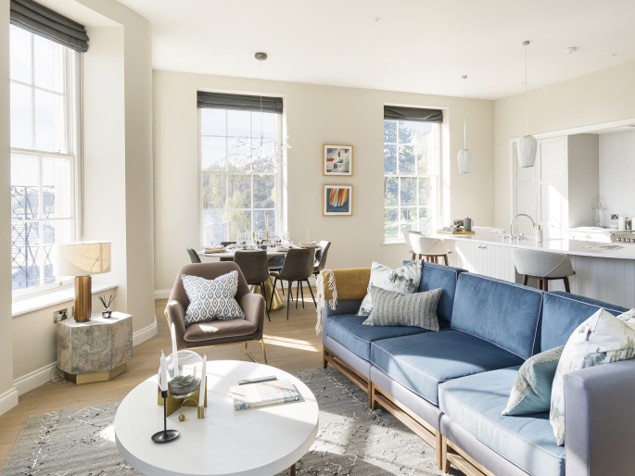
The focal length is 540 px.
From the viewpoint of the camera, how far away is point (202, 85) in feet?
25.0

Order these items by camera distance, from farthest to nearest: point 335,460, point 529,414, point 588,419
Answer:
1. point 335,460
2. point 529,414
3. point 588,419

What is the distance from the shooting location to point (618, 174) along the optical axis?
24.5 feet

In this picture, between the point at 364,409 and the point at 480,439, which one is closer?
the point at 480,439

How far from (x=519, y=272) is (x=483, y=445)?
3.06 metres

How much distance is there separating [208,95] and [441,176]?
153 inches

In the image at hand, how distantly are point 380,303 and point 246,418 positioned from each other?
5.29 ft

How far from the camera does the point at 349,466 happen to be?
2.66 meters

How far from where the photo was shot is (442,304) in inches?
145

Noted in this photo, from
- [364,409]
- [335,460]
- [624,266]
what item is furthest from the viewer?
[624,266]

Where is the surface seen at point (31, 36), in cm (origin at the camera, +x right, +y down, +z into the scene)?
(-221, -158, 457)

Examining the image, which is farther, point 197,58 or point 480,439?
point 197,58

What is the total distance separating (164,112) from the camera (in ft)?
24.5

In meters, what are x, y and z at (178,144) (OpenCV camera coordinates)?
(-1.83, -1.25, 7.53)

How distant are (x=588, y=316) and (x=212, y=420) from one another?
5.65 feet

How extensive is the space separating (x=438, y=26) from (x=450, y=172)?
11.9ft

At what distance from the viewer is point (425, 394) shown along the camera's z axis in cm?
262

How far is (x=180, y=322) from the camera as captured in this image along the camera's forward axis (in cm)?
415

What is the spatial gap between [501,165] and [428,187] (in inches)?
50.8

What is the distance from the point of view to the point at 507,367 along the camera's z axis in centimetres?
272

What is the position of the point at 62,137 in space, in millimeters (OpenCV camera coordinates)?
(-2168, -860, 4961)

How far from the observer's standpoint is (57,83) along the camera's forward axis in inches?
193

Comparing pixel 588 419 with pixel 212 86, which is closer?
pixel 588 419
